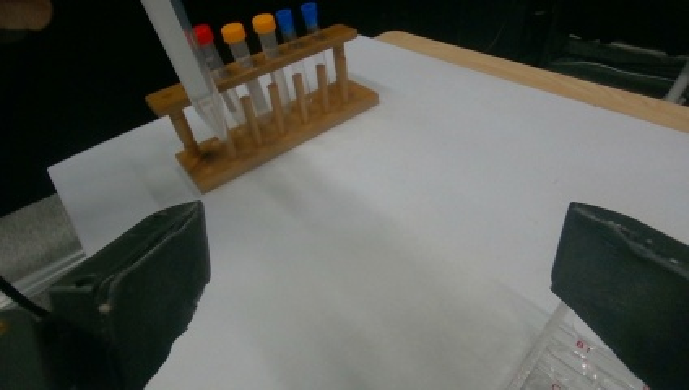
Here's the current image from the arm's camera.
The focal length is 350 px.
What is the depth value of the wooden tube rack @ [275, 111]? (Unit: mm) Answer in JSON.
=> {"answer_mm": 374}
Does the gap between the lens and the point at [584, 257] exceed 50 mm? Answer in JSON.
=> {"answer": true}
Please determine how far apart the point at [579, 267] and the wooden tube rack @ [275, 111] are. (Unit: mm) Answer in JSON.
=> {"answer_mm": 340}
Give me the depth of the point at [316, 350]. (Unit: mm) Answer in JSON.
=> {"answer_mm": 229}
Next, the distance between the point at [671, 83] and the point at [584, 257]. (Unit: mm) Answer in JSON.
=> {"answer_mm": 2060}
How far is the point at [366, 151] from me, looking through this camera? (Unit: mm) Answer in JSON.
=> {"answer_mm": 379}
